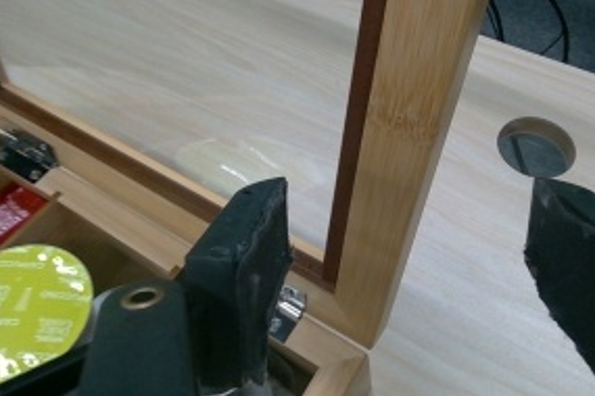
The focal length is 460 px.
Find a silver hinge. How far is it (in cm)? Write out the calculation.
Pixel: (19, 153)
Endpoints: (14, 172), (34, 138)
Apparent span = √((34 − 14)² + (172 − 138)²) = 39 px
Actual span ≈ 1.8 cm
Depth = focal length × actual span / apparent span = 460 × 1.8 / 39 = 21.2 cm
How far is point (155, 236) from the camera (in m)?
0.183
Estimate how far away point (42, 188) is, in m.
0.197
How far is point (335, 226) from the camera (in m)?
0.137
